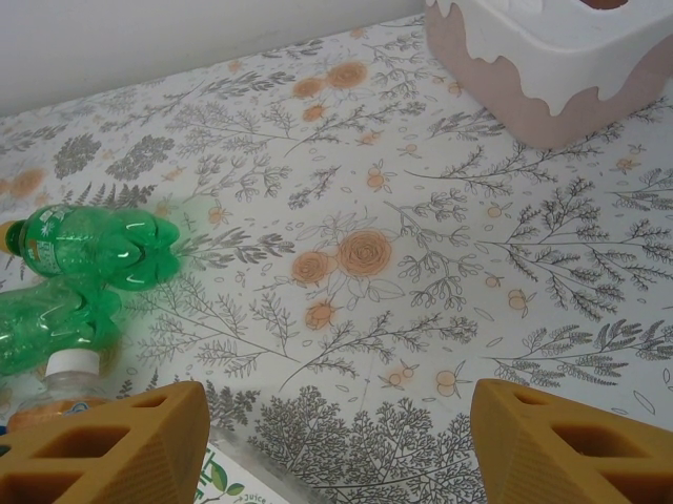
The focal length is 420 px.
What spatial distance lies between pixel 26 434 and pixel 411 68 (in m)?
0.396

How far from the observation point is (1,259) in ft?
1.285

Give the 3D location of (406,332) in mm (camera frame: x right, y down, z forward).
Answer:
(44, 52, 267)

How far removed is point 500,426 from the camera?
79 mm

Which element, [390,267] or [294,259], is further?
[294,259]

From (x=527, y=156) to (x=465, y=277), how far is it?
0.111 metres

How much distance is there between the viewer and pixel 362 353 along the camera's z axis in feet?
0.874

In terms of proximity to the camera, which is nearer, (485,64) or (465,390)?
(465,390)

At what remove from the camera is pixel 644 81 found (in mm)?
274

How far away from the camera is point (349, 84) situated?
1.302ft

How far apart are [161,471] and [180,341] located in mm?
247

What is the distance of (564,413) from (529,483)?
14mm

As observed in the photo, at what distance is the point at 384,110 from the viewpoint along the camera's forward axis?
368 mm

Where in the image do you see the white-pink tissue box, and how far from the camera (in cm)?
[548, 63], 24.3 cm

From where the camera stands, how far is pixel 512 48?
26.2 cm

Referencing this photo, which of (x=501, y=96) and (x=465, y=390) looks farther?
(x=501, y=96)

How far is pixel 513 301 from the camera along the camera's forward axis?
260 mm

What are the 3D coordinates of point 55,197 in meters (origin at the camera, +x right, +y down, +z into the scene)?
(-0.288, -0.054, 0.419)
